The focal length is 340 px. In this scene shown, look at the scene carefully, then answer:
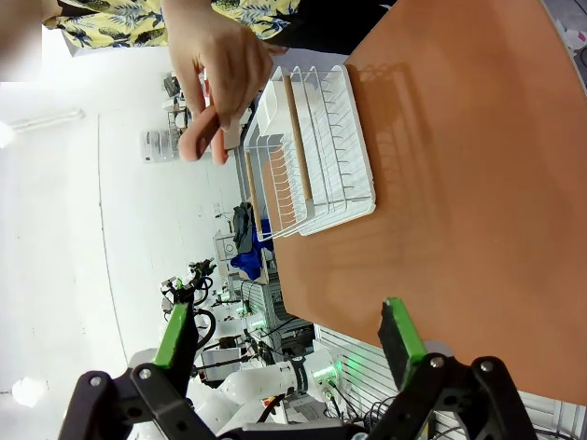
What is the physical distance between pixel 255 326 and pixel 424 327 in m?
1.790

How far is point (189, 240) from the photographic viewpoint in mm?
5244

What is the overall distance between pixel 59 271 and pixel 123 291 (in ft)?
3.591

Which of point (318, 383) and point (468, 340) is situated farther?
point (318, 383)

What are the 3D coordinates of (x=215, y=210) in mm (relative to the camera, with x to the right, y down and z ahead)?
(-1296, -164, 5508)

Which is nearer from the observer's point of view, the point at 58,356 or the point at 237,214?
the point at 237,214

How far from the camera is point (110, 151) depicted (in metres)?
4.815

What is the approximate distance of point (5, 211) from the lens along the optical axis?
12.944ft

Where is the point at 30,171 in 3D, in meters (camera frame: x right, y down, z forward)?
(-4.171, -0.788, 4.188)

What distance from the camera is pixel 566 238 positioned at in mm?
273

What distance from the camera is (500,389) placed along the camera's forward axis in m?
0.080

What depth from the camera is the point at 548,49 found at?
0.823 ft

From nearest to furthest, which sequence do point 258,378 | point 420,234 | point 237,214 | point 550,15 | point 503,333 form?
point 550,15 < point 503,333 < point 420,234 < point 258,378 < point 237,214

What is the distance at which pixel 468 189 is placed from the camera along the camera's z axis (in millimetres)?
407

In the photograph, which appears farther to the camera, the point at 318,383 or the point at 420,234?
the point at 318,383

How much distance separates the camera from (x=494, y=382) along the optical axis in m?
0.083

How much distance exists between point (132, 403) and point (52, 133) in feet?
19.544

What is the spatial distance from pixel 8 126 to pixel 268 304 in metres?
5.199

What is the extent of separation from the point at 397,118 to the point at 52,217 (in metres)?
5.422

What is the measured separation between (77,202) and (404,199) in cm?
531.5

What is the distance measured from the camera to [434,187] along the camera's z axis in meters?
0.468

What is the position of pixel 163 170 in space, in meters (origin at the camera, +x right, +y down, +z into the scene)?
(-2.098, -0.815, 5.186)

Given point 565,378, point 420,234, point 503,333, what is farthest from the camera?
point 420,234
